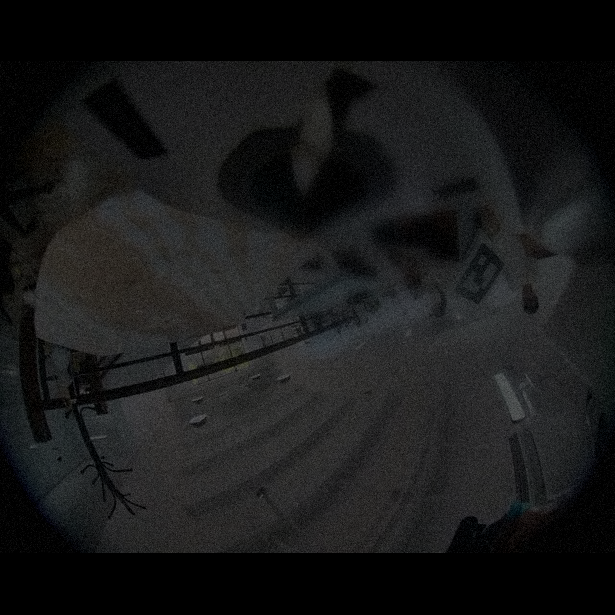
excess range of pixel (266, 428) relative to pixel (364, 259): 144 centimetres.
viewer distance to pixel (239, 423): 412 centimetres.
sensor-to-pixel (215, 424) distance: 390 centimetres.
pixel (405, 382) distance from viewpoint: 325 centimetres.
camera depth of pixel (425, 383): 287 centimetres.
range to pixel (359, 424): 297 centimetres.
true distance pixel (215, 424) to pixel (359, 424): 481 centimetres.
